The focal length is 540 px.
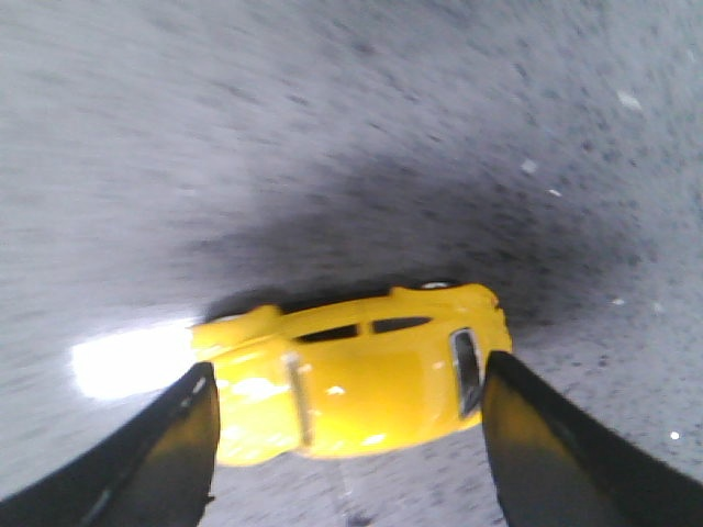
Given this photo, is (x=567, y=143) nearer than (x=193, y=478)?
No

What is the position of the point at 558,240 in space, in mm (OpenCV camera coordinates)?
(72, -3, 187)

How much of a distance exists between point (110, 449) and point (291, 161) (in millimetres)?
117

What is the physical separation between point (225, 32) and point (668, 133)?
0.150 meters

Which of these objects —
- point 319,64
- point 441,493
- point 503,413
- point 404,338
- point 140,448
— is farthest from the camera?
point 441,493

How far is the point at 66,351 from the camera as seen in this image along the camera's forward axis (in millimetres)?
186

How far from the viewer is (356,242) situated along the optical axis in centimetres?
18.5

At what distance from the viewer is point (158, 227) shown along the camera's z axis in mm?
181

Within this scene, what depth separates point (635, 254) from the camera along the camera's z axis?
0.617 feet

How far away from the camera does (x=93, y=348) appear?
0.610ft

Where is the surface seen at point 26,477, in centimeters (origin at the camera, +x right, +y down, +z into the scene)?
(-11.2, 7.9, 19.1)

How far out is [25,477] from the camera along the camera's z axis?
0.625 ft

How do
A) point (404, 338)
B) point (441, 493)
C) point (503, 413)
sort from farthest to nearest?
point (441, 493) → point (404, 338) → point (503, 413)

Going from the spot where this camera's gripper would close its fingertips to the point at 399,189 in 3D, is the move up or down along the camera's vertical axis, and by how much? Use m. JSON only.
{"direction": "up", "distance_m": 0.053}

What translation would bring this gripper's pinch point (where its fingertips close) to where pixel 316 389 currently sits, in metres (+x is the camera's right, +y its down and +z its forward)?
(-0.011, 0.005, 0.027)

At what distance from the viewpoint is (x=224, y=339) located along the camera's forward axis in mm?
155

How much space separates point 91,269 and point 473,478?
0.152 metres

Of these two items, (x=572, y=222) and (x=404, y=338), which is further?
(x=572, y=222)

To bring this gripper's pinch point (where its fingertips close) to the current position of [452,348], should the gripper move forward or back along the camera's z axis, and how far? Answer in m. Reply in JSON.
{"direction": "forward", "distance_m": 0.033}

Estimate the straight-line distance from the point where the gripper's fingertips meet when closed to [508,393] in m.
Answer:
0.032

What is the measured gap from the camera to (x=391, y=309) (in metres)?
0.154

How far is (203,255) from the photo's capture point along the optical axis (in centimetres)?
18.3

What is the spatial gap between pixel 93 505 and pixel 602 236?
17.3cm

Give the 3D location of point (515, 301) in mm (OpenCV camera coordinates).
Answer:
(58, 18, 189)

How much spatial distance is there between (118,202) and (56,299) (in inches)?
1.54

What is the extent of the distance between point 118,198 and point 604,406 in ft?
0.601
